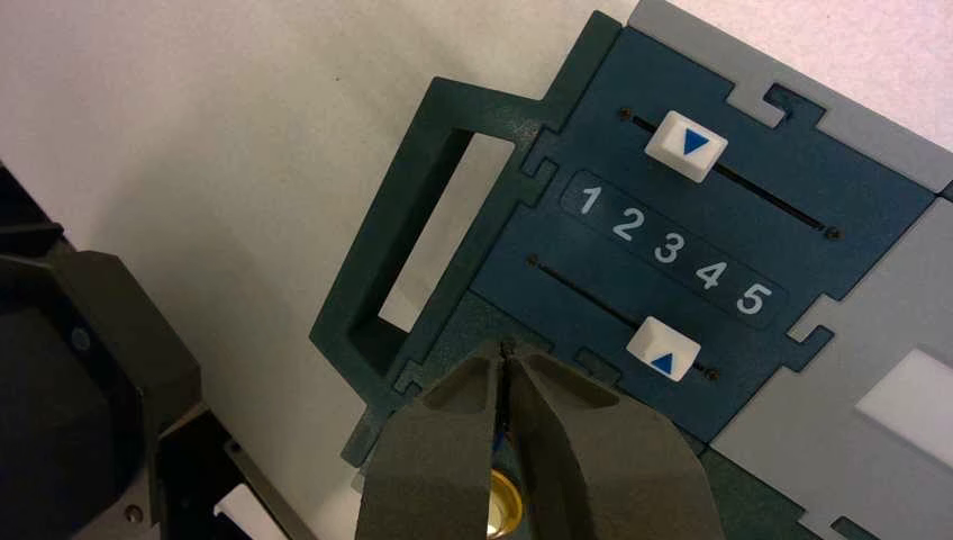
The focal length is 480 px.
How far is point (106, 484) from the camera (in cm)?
20.6
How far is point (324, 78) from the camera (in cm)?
26.6
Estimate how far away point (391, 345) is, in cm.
20.8
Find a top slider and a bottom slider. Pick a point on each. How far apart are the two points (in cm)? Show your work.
Top slider: pixel (689, 145), depth ≈ 13.2 cm
Bottom slider: pixel (662, 348), depth ≈ 14.8 cm
Offset in the image plane ≈ 5.9 cm
Depth offset = 14.8 - 13.2 = 1.6 cm
Total distance = √(offset in the image plane² + depth offset²) = √(5.9² + 1.6²) = 6.1 cm
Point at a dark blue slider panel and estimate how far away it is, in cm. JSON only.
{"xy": [777, 169], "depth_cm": 14.0}
